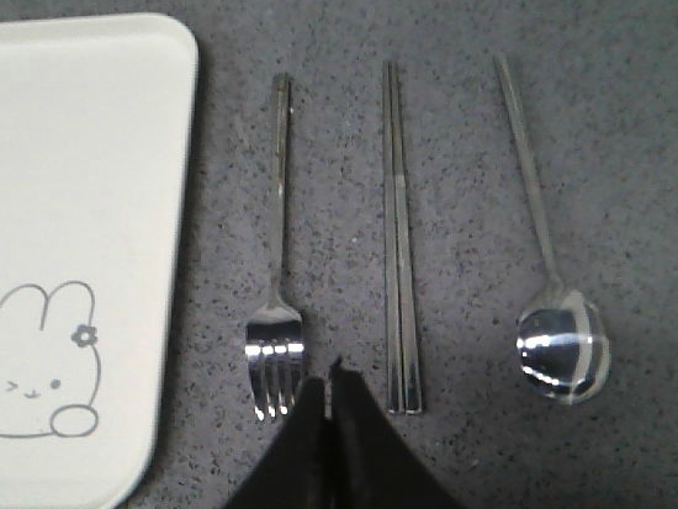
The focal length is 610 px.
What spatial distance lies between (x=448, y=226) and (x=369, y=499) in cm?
22.2

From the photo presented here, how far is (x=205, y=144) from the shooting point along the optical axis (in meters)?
0.31

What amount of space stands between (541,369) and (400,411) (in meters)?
0.06

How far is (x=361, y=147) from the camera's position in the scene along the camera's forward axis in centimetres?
30.7

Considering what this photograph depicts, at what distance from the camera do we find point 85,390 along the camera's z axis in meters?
0.26

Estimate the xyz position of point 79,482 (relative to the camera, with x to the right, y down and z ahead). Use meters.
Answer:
(-0.105, 0.092, 0.245)

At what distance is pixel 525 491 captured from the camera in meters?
0.24

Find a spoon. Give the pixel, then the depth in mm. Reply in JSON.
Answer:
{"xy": [554, 319], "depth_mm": 262}

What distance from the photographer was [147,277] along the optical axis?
0.28 m

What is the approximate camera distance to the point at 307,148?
0.31 metres

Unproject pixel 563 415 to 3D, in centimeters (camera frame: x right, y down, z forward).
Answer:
(9.0, 6.5, 24.8)

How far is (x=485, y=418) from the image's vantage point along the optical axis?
24.9 cm

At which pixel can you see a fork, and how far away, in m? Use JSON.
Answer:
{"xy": [277, 293], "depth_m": 0.274}

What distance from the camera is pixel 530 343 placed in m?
0.26

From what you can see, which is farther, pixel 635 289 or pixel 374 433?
pixel 635 289

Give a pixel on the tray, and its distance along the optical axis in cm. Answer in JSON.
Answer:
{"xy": [56, 158], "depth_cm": 31.4}

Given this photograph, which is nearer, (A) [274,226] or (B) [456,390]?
(B) [456,390]

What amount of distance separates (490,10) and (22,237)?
273 mm

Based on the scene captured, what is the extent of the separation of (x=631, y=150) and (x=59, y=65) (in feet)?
1.00

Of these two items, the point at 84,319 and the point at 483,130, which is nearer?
the point at 84,319
